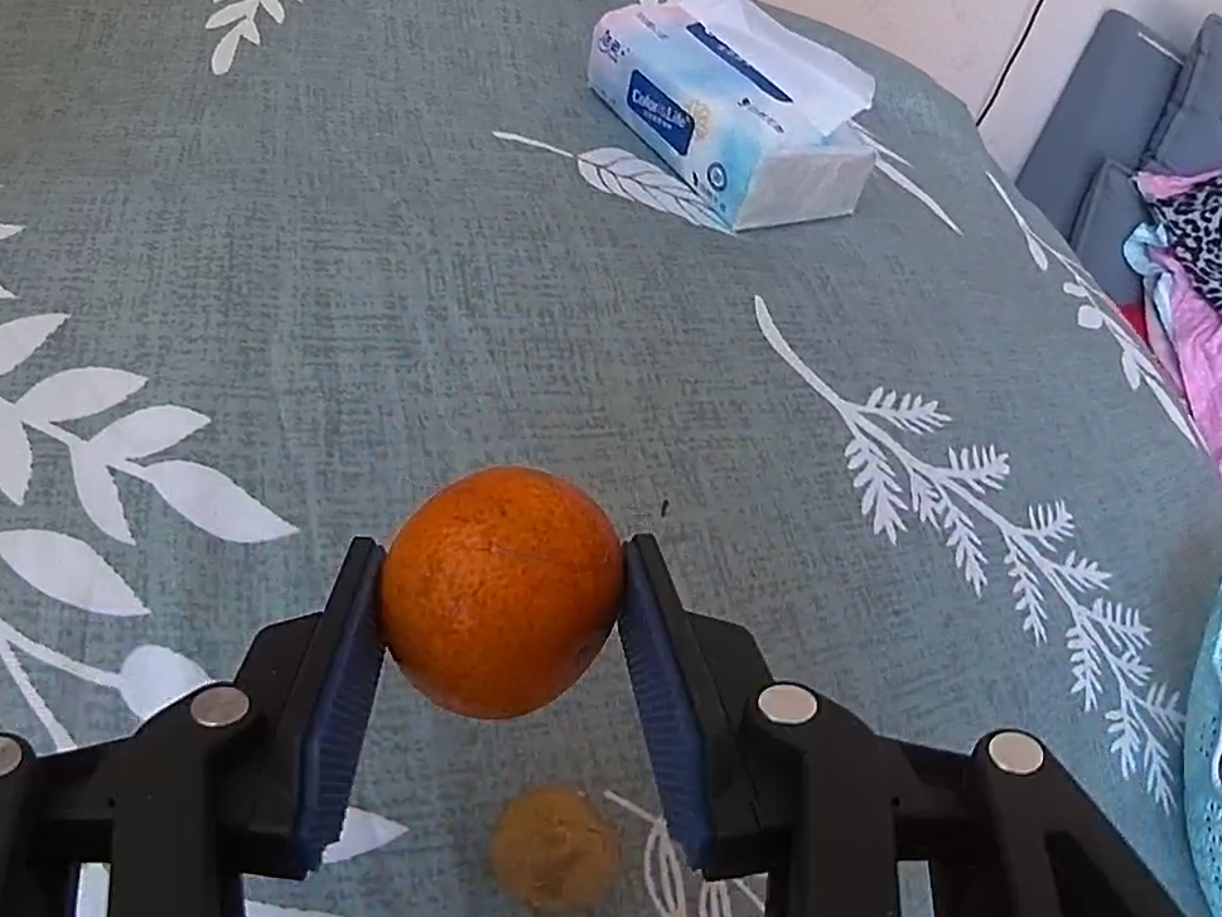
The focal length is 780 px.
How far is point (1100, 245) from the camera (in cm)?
117.8
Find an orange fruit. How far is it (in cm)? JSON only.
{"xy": [500, 588], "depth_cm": 10.1}
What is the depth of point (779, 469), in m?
0.24
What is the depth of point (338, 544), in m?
0.19
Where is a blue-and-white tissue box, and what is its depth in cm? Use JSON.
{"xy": [745, 110], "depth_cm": 30.6}
